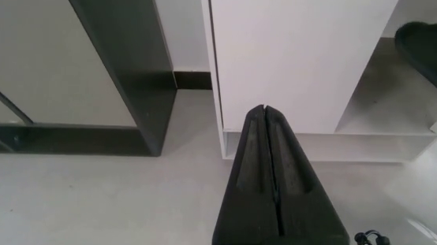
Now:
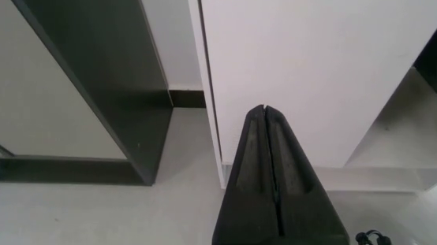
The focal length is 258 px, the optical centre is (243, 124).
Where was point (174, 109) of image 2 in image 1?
[178, 90]
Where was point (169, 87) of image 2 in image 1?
[173, 69]
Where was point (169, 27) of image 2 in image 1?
[175, 10]
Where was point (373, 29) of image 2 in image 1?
out of view
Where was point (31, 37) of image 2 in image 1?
[63, 2]
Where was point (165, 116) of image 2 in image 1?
[170, 97]
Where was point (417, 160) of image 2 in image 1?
[402, 128]
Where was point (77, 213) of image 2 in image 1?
[90, 181]
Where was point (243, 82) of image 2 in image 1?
[242, 45]
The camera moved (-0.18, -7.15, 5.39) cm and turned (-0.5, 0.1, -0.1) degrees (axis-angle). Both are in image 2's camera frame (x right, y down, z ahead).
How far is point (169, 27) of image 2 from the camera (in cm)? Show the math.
Match in image 1: (175, 10)
Lens distortion: small
Without the rotation = (175, 10) rotated by (0.5, -0.1, 0.1) degrees = (174, 7)
Shift in y = 7 - 27 = -20 px
Pixels from centre = 7 - 124 = -117 px
Depth = (focal length · move down - pixels from centre · move ahead) / shift = (258 · (-7.15) - (-117) · 5.39) / (-20) = (-1844.7 - (-630.63)) / (-20) = -1214.07 / (-20) = 60.7 cm
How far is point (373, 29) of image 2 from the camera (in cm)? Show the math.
Match in image 1: out of view, so can't triangulate
Estimated depth ≈ 28.6 cm
